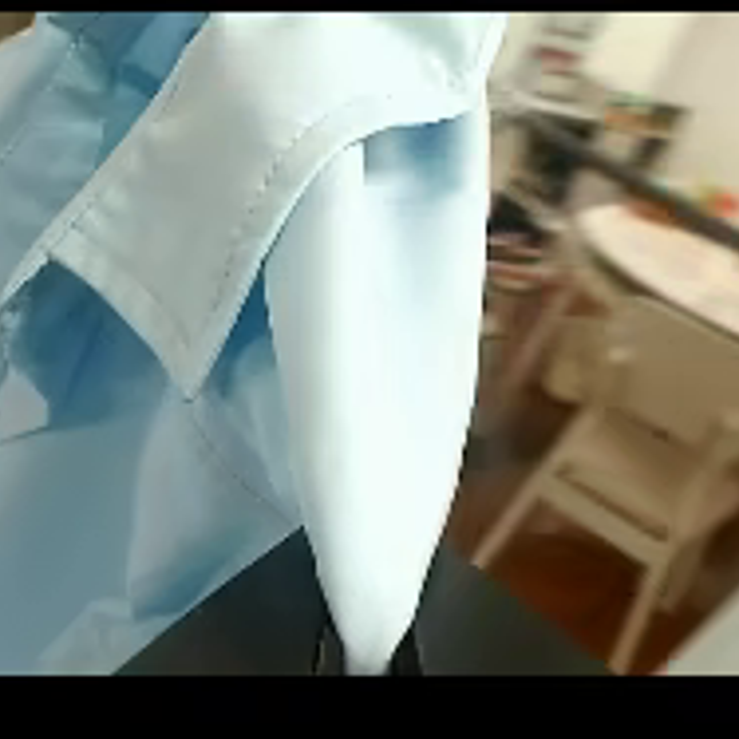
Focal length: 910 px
**Question:** How far is the surface at x=298, y=622 from me, looking through this camera? (Unit: centimetres) Reply in plain English.
**Answer:** The surface at x=298, y=622 is at a depth of 11.7 cm.

**Question:** Along the viewing direction, how far away is the surface at x=235, y=598? (Unit: centimetres) Reply in plain English.
**Answer:** The surface at x=235, y=598 lies at roughly 12.0 cm from the camera.

**Question:** i need the depth for the surface at x=211, y=610
(Unit: centimetres) Reply in plain English.
**Answer:** The distance between the lens and the surface at x=211, y=610 is 11.5 cm.

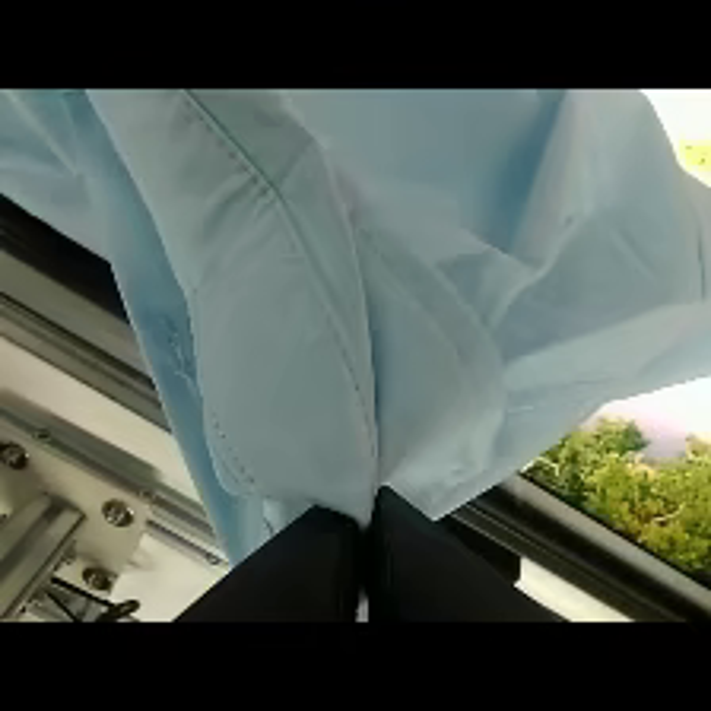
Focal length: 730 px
**Question:** How far is the surface at x=46, y=550 from me, looking through this camera? (Unit: centimetres) Reply in plain English.
**Answer:** The surface at x=46, y=550 is at a depth of 39.8 cm.

**Question:** Along the viewing direction, how far away is the surface at x=166, y=480? (Unit: centimetres) Reply in plain English.
**Answer:** The surface at x=166, y=480 lies at roughly 42.1 cm from the camera.

**Question:** i need the depth for the surface at x=607, y=490
(Unit: centimetres) Reply in plain English.
**Answer:** The distance between the lens and the surface at x=607, y=490 is 38.5 cm.

